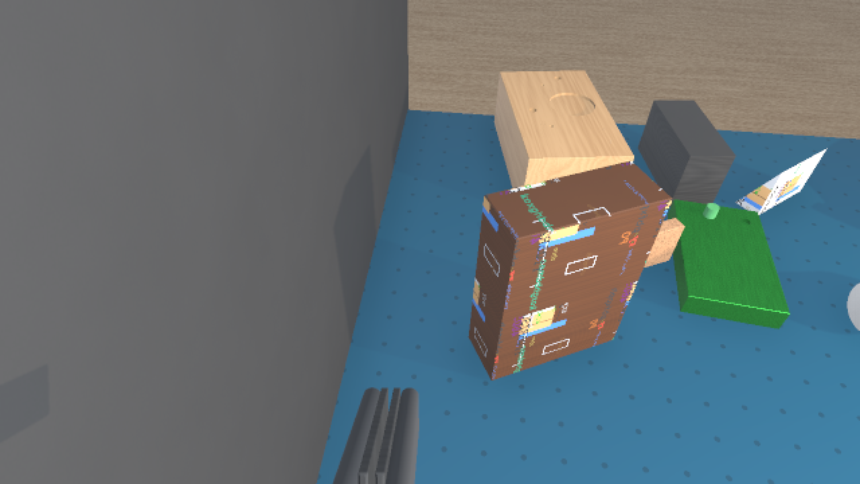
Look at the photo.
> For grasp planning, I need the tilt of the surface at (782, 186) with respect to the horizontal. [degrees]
90
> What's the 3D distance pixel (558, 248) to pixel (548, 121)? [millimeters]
283
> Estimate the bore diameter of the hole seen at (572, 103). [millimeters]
53
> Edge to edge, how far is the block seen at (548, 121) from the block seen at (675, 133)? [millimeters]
62
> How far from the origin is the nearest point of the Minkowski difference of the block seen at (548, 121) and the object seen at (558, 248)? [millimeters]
128
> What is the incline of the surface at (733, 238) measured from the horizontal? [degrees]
0
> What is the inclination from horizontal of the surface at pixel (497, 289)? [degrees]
90
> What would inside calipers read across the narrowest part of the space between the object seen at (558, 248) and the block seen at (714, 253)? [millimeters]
78
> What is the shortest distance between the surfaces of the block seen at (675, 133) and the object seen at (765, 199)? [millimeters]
30
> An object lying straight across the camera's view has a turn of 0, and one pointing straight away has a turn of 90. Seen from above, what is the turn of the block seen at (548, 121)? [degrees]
86
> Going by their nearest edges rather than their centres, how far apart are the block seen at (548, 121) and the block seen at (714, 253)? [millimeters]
55
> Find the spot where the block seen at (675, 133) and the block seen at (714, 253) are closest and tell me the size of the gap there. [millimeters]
15
